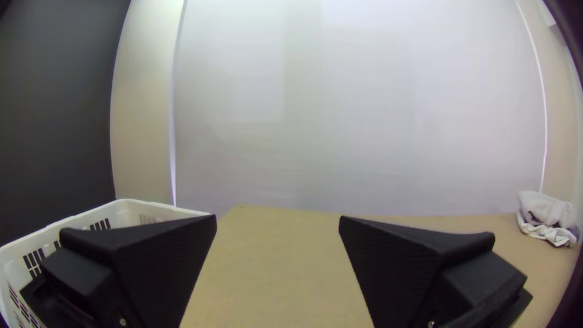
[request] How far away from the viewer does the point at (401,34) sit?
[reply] 0.502 m
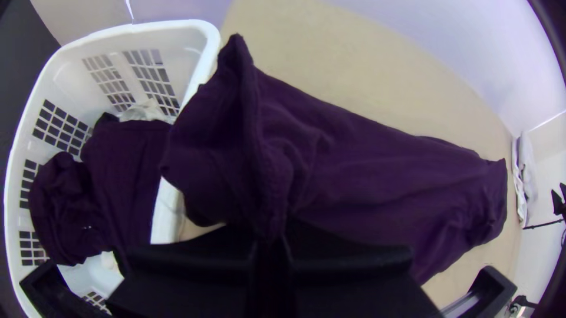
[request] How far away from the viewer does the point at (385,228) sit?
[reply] 0.178 m
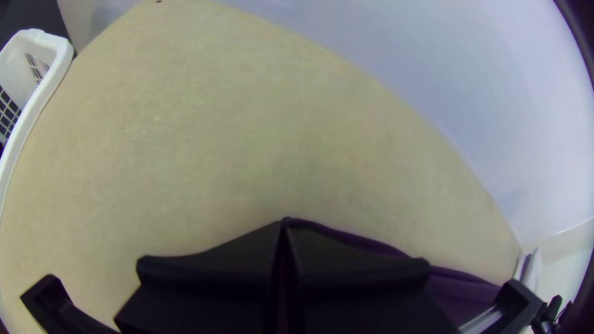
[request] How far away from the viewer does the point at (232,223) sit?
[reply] 0.115 m
